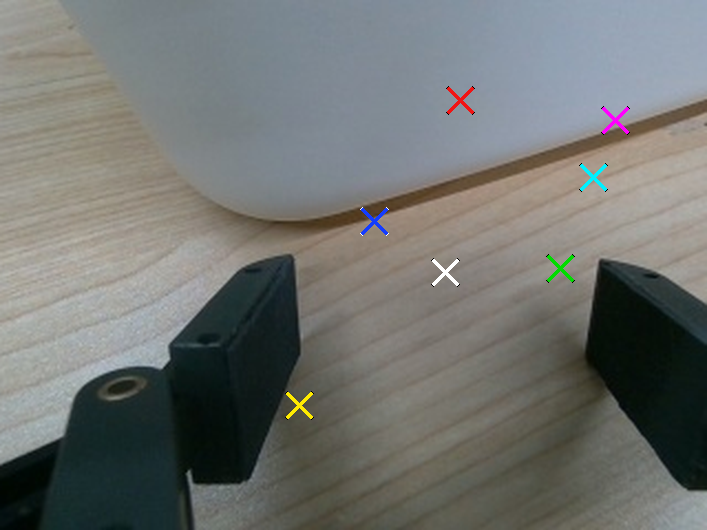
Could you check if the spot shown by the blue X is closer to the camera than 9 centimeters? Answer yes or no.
no
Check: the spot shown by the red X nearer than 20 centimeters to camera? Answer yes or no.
yes
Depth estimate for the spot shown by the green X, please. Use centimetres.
about 11.4 centimeters
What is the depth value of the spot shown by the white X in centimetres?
about 11.6 centimeters
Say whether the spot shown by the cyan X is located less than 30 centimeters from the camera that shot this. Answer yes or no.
yes
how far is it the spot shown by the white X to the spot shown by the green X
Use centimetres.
about 2.8 centimeters
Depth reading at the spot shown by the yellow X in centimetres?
about 10.3 centimeters
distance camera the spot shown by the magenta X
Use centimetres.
about 11.6 centimeters
